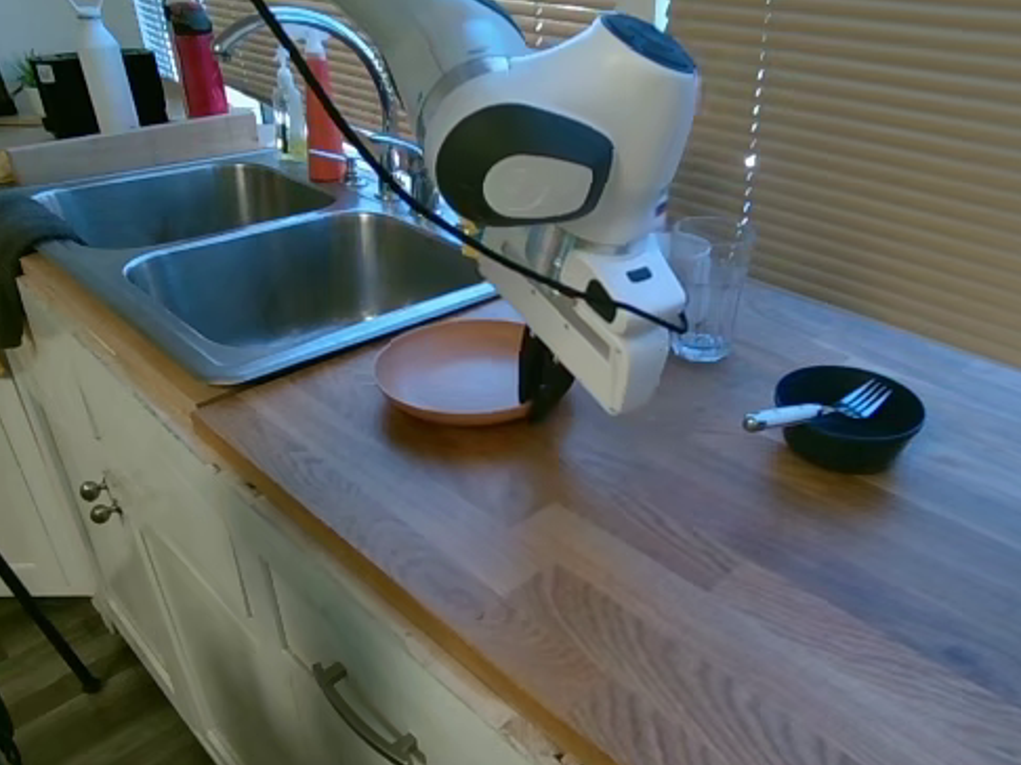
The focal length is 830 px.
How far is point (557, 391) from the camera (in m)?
0.686
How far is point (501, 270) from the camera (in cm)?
68.0
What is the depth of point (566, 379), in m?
0.674
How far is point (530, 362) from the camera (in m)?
0.700
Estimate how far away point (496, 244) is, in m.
0.674
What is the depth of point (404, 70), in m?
0.533
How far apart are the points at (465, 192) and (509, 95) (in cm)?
6.0
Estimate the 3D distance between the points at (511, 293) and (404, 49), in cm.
20.8
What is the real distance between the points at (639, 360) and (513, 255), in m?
0.154
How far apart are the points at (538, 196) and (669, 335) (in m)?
0.153
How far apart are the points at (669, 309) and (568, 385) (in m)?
0.141
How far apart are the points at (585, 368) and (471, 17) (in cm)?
25.2
